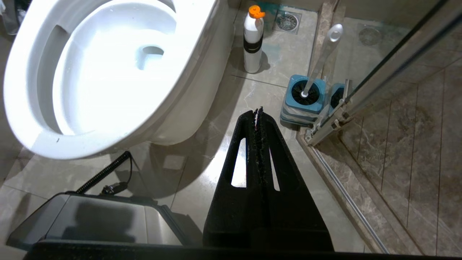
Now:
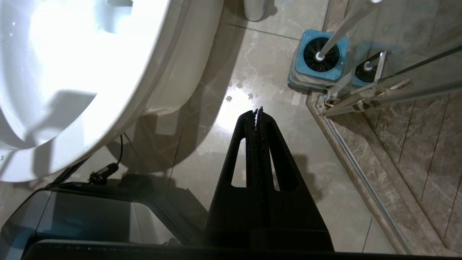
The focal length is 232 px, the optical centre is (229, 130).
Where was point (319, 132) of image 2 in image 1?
[308, 162]
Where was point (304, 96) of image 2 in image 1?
[294, 132]
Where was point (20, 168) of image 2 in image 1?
[67, 147]
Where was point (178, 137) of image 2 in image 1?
[183, 165]
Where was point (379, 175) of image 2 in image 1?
[365, 200]
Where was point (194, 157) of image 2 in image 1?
[196, 184]
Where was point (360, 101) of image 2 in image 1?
[336, 120]
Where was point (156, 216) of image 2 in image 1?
[163, 219]
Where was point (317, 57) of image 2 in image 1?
[302, 95]
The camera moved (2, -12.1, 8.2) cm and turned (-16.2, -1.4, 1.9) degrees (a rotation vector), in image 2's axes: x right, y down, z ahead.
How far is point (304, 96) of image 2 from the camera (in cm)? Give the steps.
In image 1: (294, 132)
Lens distortion: small
Without the rotation = (294, 132) rotated by (16.2, 1.4, -1.9) degrees = (302, 62)
Parallax in y = 62 - 96 = -34 px
Pixels from centre = 62 - 130 = -68 px
Depth = (focal length × move down - pixels from centre × move ahead) / parallax = (232 × (-12.1) - (-68) × 8.2) / (-34) = (-2807.2 - (-557.6)) / (-34) = -2249.6 / (-34) = 66.2 cm
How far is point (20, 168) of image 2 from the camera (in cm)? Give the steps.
In image 1: (67, 147)
Lens distortion: small
Without the rotation = (67, 147) rotated by (16.2, 1.4, -1.9) degrees = (72, 86)
Parallax in y = 86 - 168 = -82 px
Pixels from centre = 86 - 130 = -44 px
Depth = (focal length × move down - pixels from centre × move ahead) / parallax = (232 × (-12.1) - (-44) × 8.2) / (-82) = (-2807.2 - (-360.8)) / (-82) = -2446.4 / (-82) = 29.8 cm
